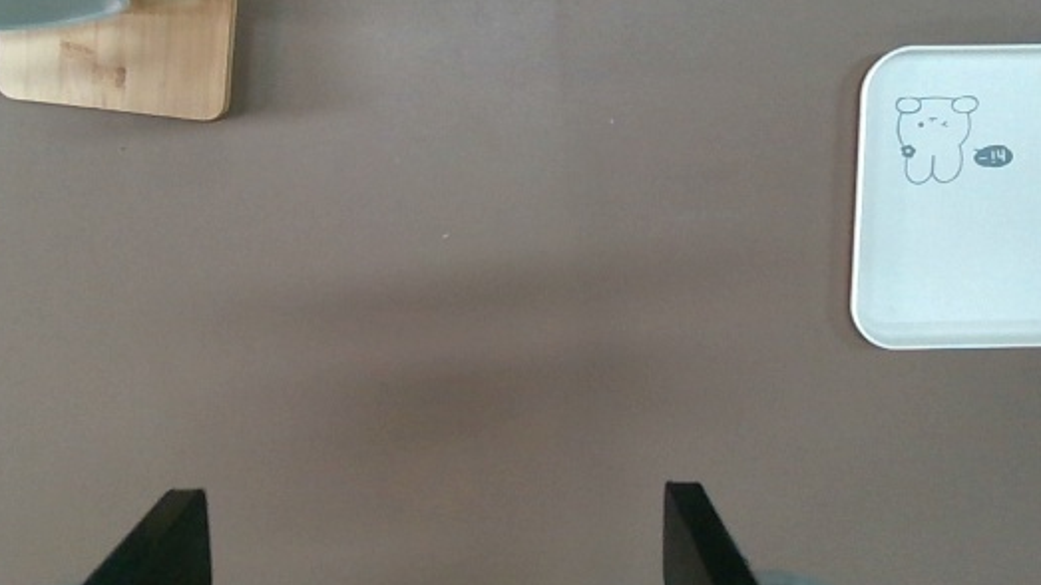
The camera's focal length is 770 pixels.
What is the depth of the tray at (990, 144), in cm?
56.1
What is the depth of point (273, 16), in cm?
53.8
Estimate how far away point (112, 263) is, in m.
0.561
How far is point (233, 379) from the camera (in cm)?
57.3
